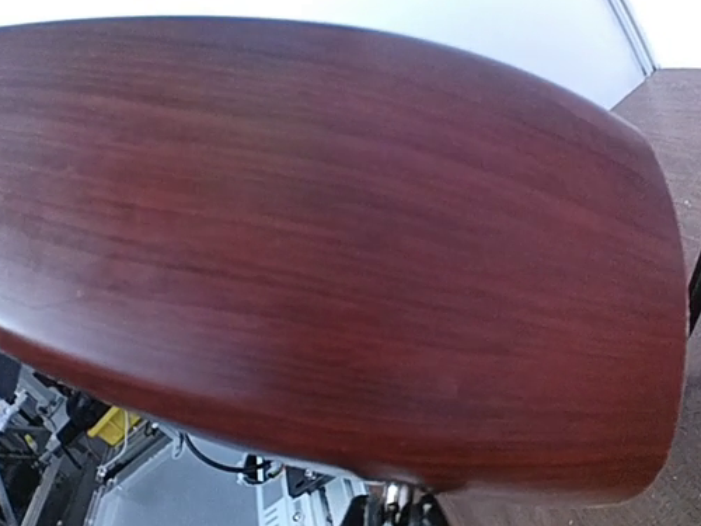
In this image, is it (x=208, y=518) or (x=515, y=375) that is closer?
(x=515, y=375)

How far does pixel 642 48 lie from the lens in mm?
650

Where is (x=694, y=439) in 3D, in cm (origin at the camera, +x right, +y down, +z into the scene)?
(21.4, 11.3, 23.0)

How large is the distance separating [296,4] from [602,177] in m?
0.613

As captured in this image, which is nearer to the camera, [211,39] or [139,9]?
[211,39]

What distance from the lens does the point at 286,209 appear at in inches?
2.51

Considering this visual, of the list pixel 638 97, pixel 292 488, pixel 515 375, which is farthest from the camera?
pixel 638 97

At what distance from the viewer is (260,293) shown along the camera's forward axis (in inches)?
2.41

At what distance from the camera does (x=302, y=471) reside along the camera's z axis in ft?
1.488

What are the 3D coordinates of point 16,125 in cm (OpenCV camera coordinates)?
(-5.7, -2.3, 6.5)

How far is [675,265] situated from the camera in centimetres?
6.6

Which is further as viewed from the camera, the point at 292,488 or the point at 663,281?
the point at 292,488

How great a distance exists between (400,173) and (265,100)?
23 millimetres

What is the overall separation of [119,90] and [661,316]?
0.093 m

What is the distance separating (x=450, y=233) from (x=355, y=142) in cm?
1.9

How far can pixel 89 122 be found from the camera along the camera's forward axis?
66 mm

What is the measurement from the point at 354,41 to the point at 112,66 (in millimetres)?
41

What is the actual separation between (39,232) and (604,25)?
2.798 ft

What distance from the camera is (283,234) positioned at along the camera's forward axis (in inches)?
2.48

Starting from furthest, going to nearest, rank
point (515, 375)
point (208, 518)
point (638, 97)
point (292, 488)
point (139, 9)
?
point (638, 97) → point (139, 9) → point (208, 518) → point (292, 488) → point (515, 375)

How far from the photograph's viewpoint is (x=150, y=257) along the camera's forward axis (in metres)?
0.062

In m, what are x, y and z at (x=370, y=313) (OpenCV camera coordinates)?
(0.003, 0.007, 0.062)

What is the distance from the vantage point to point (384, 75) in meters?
0.069
